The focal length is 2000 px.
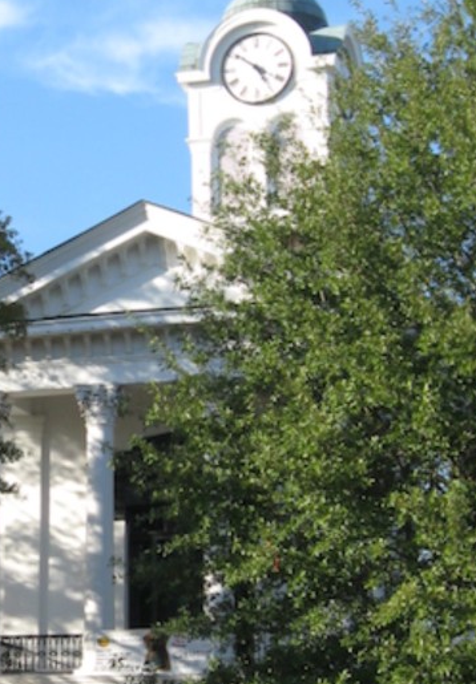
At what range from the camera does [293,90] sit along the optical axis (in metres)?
47.4

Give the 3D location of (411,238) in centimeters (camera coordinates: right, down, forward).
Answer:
(191, -114, 2202)

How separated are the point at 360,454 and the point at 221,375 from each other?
11.0 ft

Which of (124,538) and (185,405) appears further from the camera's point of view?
(124,538)

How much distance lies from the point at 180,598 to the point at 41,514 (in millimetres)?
12069

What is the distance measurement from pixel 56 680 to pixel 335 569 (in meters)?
14.4

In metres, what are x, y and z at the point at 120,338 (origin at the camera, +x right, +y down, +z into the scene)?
(-2.08, -0.07, 35.32)

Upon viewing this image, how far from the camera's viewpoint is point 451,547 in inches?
783

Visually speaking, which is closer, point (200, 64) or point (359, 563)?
point (359, 563)

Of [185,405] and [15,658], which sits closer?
[185,405]

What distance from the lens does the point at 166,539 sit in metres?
31.3

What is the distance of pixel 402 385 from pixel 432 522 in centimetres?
148

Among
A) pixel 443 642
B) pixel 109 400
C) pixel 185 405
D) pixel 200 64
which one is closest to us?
pixel 443 642

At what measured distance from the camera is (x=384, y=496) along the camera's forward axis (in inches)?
845

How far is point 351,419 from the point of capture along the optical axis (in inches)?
842

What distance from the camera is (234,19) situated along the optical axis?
1899 inches

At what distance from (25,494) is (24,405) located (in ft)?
5.49

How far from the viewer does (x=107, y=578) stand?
1359 inches

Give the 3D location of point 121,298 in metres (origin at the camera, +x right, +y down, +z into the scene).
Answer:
(-2.07, -0.78, 35.57)

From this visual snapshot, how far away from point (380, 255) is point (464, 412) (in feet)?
6.87

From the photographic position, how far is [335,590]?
72.0 feet

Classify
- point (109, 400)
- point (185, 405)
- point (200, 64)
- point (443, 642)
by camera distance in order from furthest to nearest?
1. point (200, 64)
2. point (109, 400)
3. point (185, 405)
4. point (443, 642)

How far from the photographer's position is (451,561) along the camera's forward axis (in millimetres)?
19841
